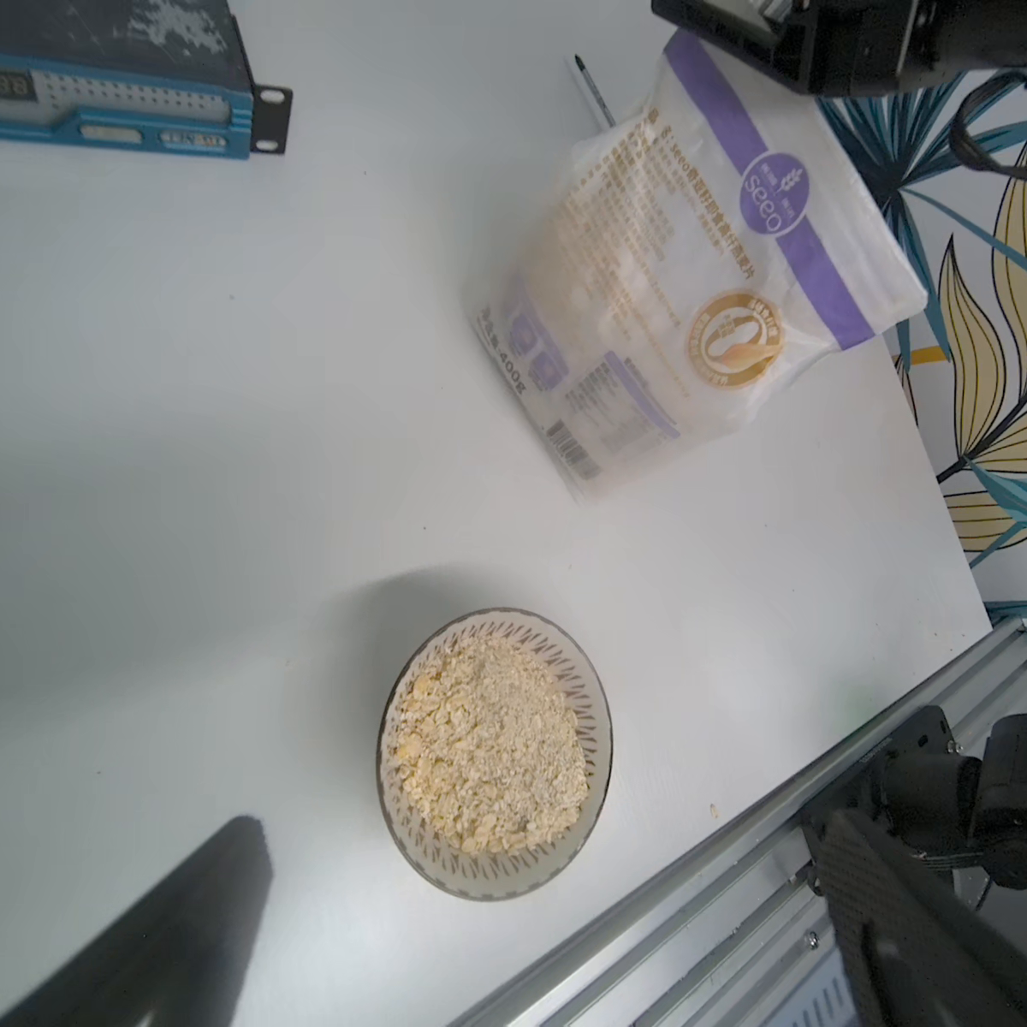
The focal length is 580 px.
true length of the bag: 20.5 cm
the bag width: 13.8 cm
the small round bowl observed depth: 24.8 cm
